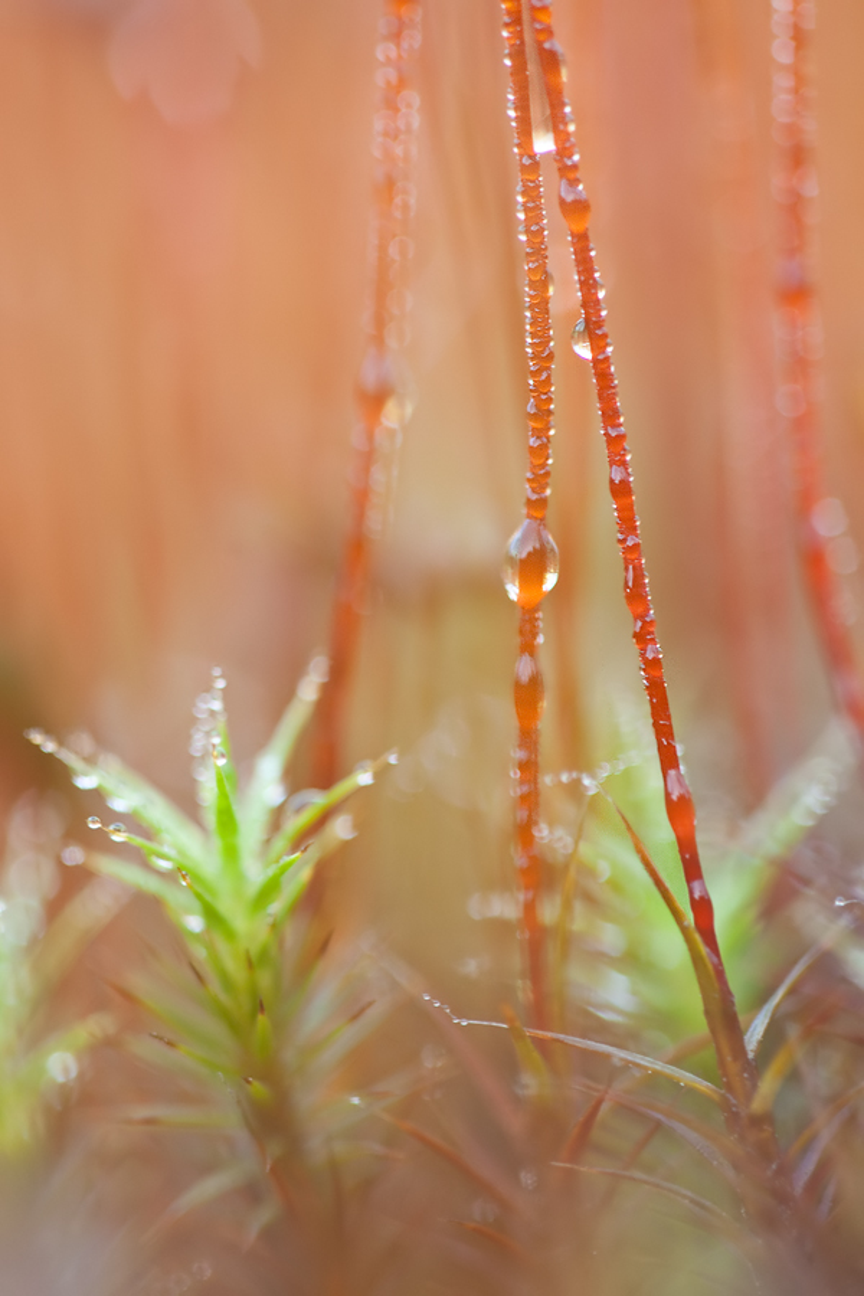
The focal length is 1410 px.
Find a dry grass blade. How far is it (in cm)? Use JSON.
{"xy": [618, 1059], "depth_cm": 5.0}
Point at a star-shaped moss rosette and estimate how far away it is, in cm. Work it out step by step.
Position in the image: (245, 943)
Endpoints: (215, 671), (306, 1220)
Size in pixels = √((306 − 215)² + (1220 − 671)²) = 556 px
True size ≈ 2.2 cm
Depth = focal length × true size / size in pixels = 1410 × 2.2 / 556 = 5.6 cm
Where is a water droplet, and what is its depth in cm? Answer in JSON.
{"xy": [530, 563], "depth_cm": 4.8}
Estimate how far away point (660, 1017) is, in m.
0.062
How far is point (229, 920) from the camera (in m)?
0.054
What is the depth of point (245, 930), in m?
0.054
